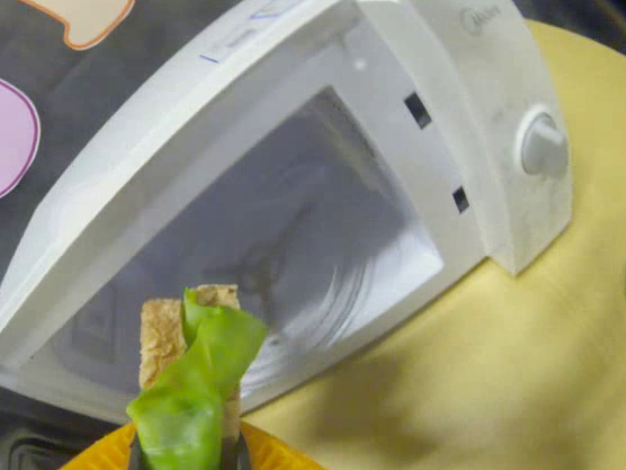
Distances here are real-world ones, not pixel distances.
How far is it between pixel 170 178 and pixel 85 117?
385 mm

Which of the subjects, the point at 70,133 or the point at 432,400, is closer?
the point at 432,400

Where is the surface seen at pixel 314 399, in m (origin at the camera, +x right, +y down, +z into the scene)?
(0.012, 0.164, 0.295)

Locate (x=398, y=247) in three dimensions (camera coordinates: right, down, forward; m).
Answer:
(0.073, 0.010, 0.297)

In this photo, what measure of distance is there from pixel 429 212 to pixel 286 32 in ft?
0.47

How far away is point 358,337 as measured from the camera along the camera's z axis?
280 millimetres

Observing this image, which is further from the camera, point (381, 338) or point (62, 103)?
point (62, 103)

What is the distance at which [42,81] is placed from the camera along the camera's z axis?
32.7cm

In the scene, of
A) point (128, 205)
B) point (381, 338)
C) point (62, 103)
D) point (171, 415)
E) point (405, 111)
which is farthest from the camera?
point (62, 103)

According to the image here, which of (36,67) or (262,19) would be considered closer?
(262,19)

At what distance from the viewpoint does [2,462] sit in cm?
11.6

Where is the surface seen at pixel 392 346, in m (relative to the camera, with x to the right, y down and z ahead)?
(0.074, 0.103, 0.293)

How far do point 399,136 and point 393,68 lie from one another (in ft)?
0.13

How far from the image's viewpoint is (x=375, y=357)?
0.963ft

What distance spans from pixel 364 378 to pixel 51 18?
1.865 feet

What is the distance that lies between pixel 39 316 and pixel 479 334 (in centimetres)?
30.7

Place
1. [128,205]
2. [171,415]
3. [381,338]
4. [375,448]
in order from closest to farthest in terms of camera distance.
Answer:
[171,415] < [128,205] < [375,448] < [381,338]

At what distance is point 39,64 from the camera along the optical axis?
1.021 feet

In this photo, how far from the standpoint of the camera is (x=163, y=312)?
127 millimetres

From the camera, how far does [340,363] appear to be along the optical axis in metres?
0.31

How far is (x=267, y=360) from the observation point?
0.29 m

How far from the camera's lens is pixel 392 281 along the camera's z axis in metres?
0.28

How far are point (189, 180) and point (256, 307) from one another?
222mm
